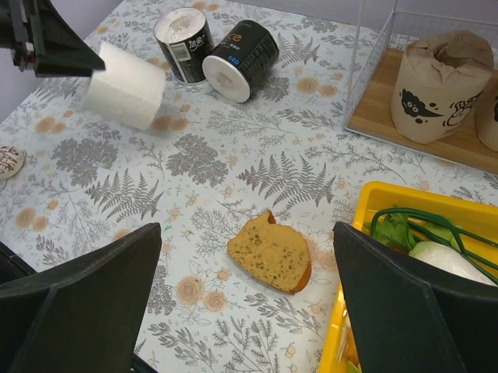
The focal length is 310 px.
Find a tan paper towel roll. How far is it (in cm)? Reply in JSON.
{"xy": [447, 67], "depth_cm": 36.9}
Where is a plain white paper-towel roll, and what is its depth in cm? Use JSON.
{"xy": [125, 92], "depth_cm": 45.2}
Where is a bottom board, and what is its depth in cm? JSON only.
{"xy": [462, 148], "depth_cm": 44.5}
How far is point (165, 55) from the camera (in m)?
0.573
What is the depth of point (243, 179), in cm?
50.5
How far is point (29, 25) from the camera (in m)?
0.363
